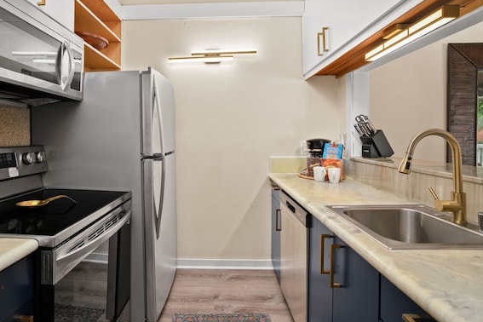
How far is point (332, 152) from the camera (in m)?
2.535
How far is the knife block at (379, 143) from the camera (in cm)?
231.8
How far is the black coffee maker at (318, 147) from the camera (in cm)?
274.0
